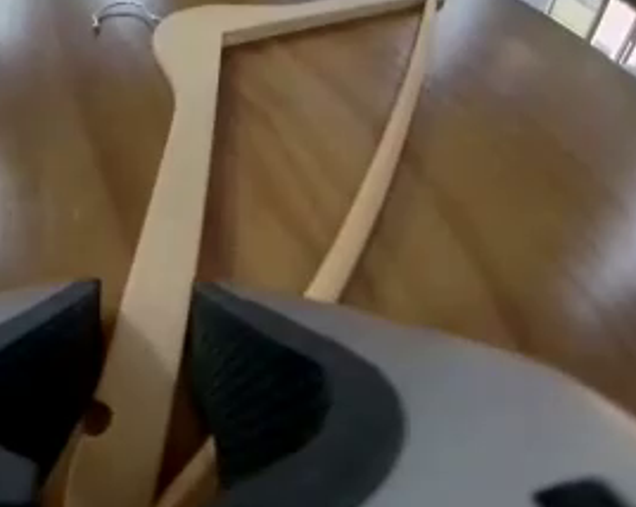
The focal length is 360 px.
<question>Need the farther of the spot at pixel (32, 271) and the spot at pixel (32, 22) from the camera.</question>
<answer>The spot at pixel (32, 22) sits farther back.</answer>
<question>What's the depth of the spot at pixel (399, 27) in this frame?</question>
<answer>I'd estimate 267 millimetres.</answer>
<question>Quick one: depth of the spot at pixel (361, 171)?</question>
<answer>Maybe 181 millimetres.</answer>
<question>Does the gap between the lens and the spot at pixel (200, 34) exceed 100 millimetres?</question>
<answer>Yes</answer>
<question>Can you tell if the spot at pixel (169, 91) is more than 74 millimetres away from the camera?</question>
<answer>Yes</answer>
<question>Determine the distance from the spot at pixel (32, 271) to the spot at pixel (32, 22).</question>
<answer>Around 208 millimetres.</answer>
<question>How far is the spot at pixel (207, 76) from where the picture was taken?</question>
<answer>That's 173 millimetres.</answer>
